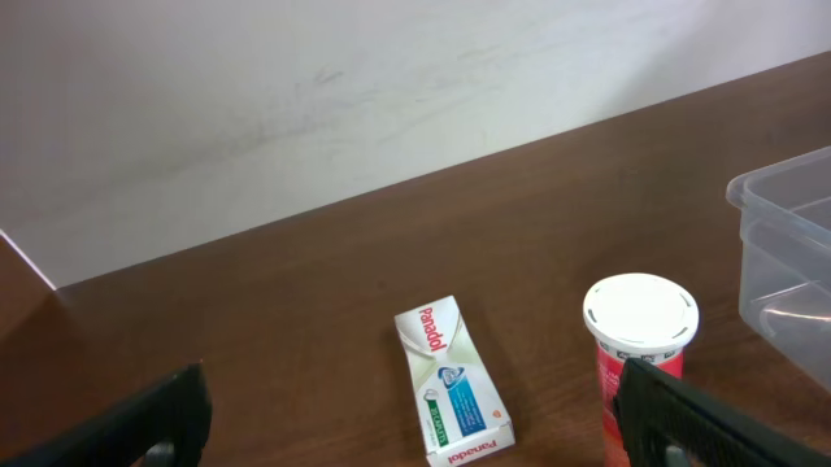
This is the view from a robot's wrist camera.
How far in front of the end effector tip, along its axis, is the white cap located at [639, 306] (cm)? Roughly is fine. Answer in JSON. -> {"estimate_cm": 5}
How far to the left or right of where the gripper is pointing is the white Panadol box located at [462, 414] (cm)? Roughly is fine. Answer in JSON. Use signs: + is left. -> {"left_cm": -3}
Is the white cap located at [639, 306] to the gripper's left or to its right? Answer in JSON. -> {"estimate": "right"}
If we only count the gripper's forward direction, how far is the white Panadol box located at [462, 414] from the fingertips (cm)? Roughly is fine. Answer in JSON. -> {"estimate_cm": 11}
